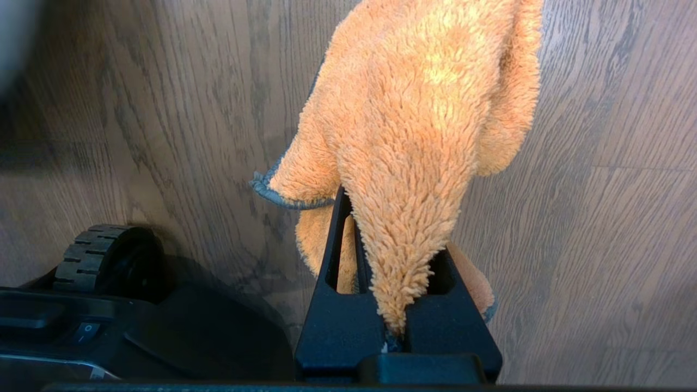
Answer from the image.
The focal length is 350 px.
The wheel near <109, 262> sits 16 inches from the camera.
The straight-line distance between the spot at pixel <30, 157> and the wheel near <109, 262> is 8 inches.
The depth of the spot at pixel <501, 221> is 17 inches.
How much farther the spot at pixel <141, 245> is than the spot at pixel <144, 24> from the camera: 3 inches.
From the lens, the spot at pixel <656, 251> is about 17 inches away.
The camera is separated from the spot at pixel <30, 157> by 18 inches.
The estimated distance from the spot at pixel <649, 279> to the spot at pixel <141, 245> is 27 inches.
In this image, the depth of the spot at pixel <190, 72> is roughly 16 inches.
